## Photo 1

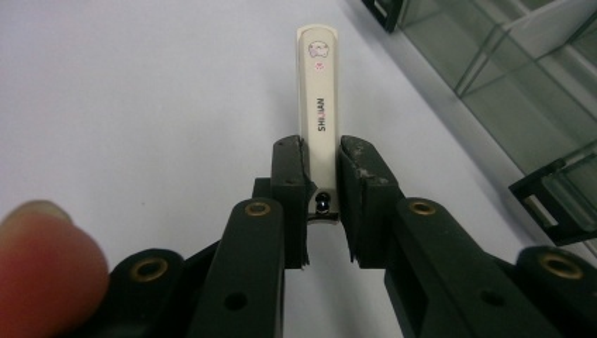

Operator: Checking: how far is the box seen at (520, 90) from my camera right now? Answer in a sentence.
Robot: I'd say 4 in.
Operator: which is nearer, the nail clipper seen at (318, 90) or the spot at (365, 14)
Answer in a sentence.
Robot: The nail clipper seen at (318, 90) sits closer.
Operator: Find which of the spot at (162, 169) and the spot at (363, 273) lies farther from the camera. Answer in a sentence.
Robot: That's the spot at (162, 169).
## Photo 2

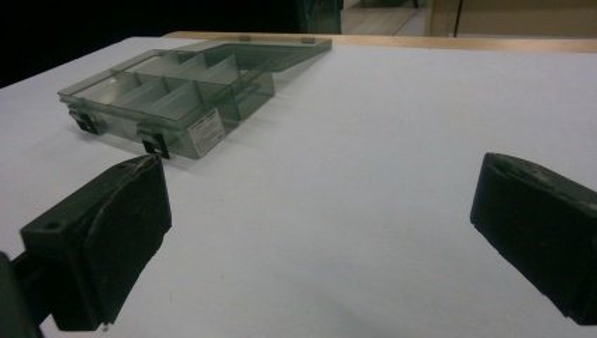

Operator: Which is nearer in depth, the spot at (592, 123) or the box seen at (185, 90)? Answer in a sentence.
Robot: The spot at (592, 123) is closest.
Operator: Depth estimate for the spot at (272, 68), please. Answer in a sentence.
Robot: The depth is 12 in.
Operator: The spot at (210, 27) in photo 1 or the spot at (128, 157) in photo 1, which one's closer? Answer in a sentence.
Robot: The closer one is the spot at (128, 157) in photo 1.
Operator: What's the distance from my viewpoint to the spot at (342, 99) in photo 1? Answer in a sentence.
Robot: That's 6 in.
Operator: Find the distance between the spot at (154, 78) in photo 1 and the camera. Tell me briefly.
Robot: About 6 in.
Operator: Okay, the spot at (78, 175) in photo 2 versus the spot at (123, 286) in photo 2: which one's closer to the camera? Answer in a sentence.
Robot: That's the spot at (123, 286) in photo 2.
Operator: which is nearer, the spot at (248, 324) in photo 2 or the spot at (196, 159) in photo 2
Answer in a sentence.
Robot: The spot at (248, 324) in photo 2 is closest.
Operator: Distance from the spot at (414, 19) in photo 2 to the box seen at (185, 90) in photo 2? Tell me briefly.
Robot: Roughly 109 in in a straight line.
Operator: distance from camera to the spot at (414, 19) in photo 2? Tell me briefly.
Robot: Close to 100 in.
